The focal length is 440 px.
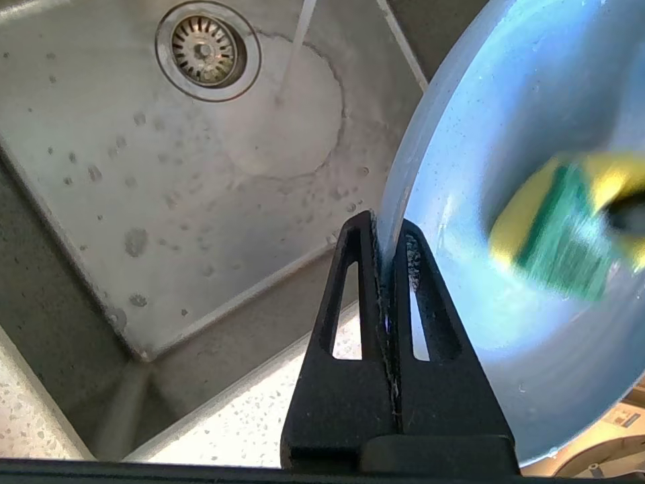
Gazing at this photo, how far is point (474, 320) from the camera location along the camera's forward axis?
192 millimetres

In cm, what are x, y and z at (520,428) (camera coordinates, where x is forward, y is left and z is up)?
(19.3, -8.9, -8.4)

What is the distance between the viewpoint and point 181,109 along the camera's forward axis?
0.498 meters

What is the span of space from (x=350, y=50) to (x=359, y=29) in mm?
34

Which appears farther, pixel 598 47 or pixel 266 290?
pixel 266 290

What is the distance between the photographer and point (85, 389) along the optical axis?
324 mm

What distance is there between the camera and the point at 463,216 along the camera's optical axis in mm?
171

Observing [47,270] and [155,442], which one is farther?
[47,270]

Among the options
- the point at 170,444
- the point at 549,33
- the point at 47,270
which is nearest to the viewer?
the point at 549,33

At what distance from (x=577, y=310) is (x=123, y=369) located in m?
0.392

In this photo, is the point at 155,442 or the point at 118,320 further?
the point at 118,320

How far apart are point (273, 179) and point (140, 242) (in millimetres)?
165

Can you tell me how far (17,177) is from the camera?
441 millimetres

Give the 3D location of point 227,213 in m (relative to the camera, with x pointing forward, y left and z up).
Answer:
(0.503, 0.108, 0.033)

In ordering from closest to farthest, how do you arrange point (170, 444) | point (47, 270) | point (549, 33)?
1. point (549, 33)
2. point (170, 444)
3. point (47, 270)

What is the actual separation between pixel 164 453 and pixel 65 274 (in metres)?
0.242

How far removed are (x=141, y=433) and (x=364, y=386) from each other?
11.14 inches

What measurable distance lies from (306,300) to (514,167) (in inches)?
12.78

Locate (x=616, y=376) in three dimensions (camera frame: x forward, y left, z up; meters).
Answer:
(0.205, -0.142, -0.065)

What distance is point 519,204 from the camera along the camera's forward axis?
0.180m

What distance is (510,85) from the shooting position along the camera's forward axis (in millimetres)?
153

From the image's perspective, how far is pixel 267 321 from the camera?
456 mm

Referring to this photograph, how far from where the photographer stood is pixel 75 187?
0.460 m
